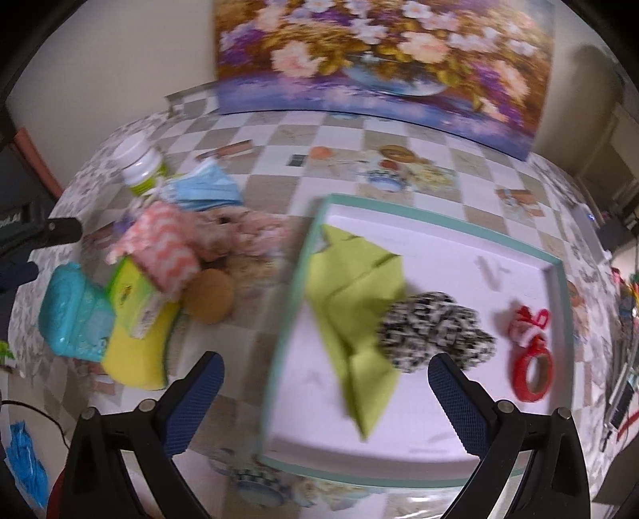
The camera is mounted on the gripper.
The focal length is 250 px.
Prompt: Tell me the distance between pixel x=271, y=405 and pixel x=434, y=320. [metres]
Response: Roughly 0.131 m

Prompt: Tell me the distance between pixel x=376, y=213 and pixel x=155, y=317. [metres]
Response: Roughly 0.224 m

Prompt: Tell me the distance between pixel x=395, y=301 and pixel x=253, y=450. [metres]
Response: Roughly 0.170 m

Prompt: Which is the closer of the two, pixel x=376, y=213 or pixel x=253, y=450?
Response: Pixel x=253, y=450

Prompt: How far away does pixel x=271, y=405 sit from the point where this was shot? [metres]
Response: Roughly 0.156 m

